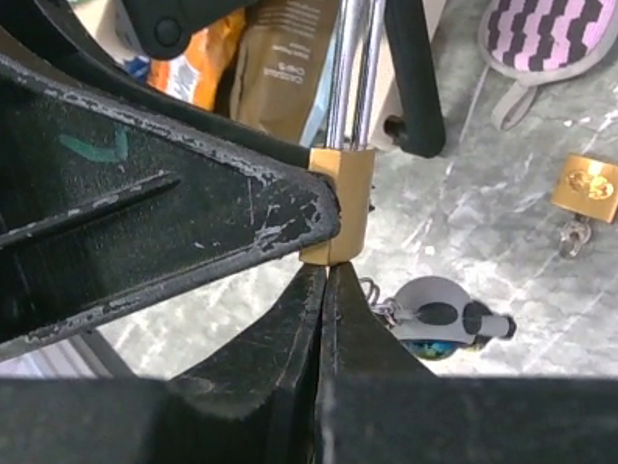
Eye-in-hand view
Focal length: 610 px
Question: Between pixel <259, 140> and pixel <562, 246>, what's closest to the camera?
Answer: pixel <259, 140>

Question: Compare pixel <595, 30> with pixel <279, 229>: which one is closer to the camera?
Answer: pixel <279, 229>

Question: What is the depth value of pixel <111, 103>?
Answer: around 13.1 centimeters

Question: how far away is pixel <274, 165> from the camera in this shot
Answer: around 13.0 centimeters

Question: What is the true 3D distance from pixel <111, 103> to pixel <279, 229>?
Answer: around 4.5 centimeters

